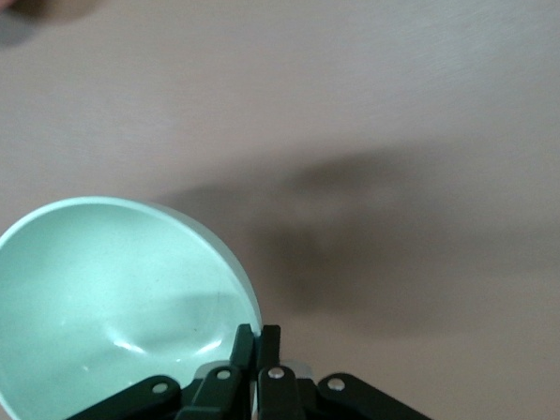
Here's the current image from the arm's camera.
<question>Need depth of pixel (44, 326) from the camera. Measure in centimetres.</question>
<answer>17.8 centimeters</answer>
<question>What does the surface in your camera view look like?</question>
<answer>Plain, beige-grey surface</answer>
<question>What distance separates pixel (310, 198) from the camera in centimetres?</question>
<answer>25.3 centimeters</answer>
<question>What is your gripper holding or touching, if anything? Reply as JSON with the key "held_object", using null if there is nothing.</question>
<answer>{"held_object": "bowl"}</answer>
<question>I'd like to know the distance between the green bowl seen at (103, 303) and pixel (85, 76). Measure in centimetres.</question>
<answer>17.7 centimeters</answer>
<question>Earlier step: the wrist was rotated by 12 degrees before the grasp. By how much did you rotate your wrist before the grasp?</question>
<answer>12 degrees</answer>
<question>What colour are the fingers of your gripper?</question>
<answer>Black</answer>
